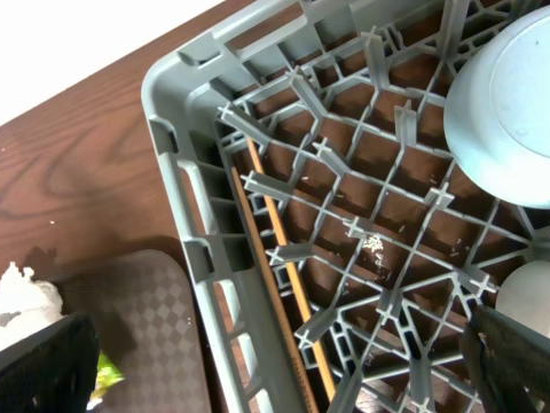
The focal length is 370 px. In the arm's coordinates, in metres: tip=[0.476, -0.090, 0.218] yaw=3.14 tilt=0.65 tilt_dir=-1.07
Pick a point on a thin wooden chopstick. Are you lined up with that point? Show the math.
Thin wooden chopstick: at (325, 372)
Going straight down, the gripper lands at: (367, 282)
Gap right in the picture: about -0.033 m
Gap up in the picture: about -0.069 m
Picture right, in the arm's axes = (cos(yaw), sin(yaw)) = (cos(3.14), sin(3.14)) = (-1.000, 0.002)
Picture up, in the arm's axes = (-sin(yaw), cos(yaw)) = (-0.002, -1.000)
Move = gap right * picture right + gap up * picture up = -0.033 * (-1.000, 0.002) + (-0.069) * (-0.002, -1.000) = (0.033, 0.069) m
New position = tip + move = (0.476, -0.090) + (0.033, 0.069) = (0.509, -0.021) m
Distance to move = sqrt(0.033^2 + 0.069^2) = 0.076 m
Lined up (within 0.02 m)? 0.076 >= 0.02, so no
